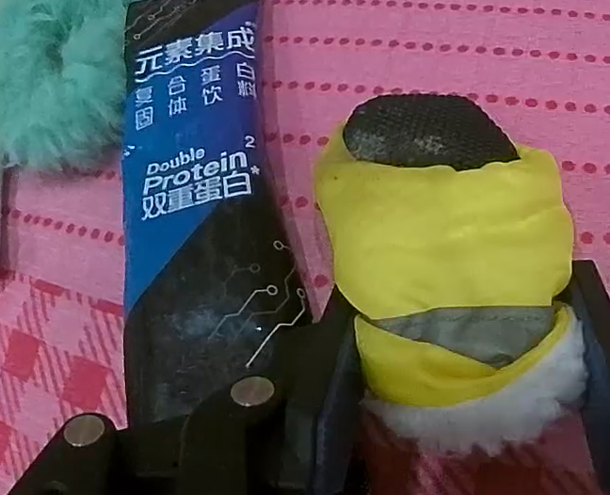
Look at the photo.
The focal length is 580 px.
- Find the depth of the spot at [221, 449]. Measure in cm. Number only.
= 7.7
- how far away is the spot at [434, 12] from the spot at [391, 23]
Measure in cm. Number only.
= 1.5
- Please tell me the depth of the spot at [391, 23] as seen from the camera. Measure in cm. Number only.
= 17.4
